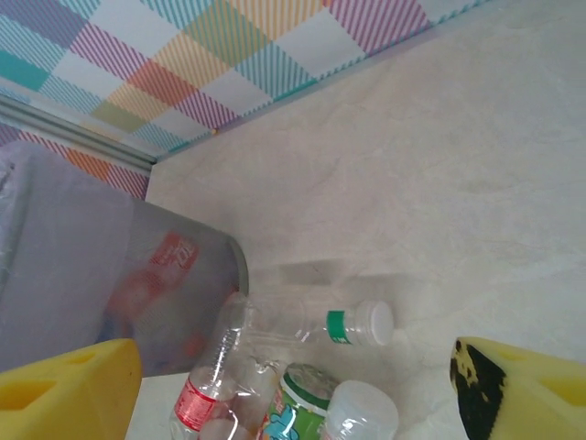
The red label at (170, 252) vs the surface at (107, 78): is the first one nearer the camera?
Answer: yes
